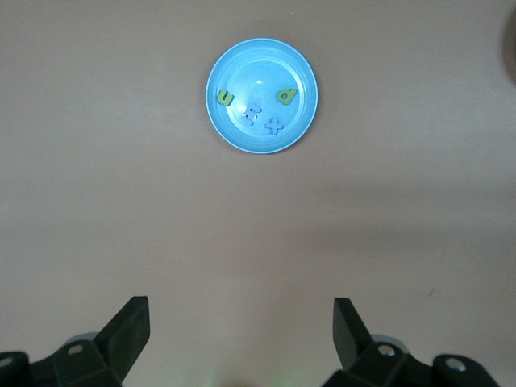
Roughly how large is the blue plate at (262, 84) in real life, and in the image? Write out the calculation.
Actual span ≈ 19.8 cm
Edge pixels: (261, 38), (261, 152)
Span in pixels = 152 - 38 = 114 px
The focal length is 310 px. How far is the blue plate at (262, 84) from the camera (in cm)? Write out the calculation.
Depth = focal length × actual span / span in pixels = 310 × 19.8 / 114 = 53.8 cm
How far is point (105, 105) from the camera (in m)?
0.589
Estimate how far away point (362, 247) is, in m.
0.614
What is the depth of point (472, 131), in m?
0.571
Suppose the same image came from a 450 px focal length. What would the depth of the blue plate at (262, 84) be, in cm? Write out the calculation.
Depth = focal length × actual span / span in pixels = 450 × 19.8 / 114 = 78.2 cm
